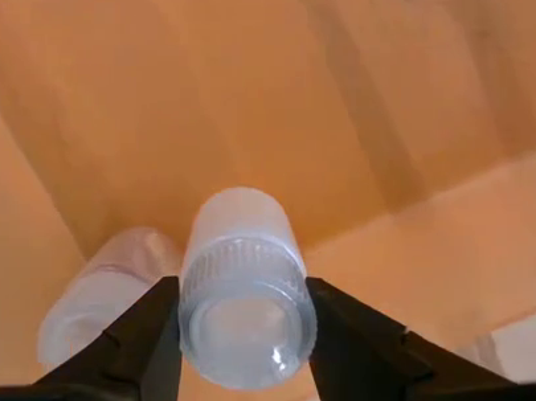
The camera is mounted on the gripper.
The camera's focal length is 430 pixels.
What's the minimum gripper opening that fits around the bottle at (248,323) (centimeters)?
2.8 cm
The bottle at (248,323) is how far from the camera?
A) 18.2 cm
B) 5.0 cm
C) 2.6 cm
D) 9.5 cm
D
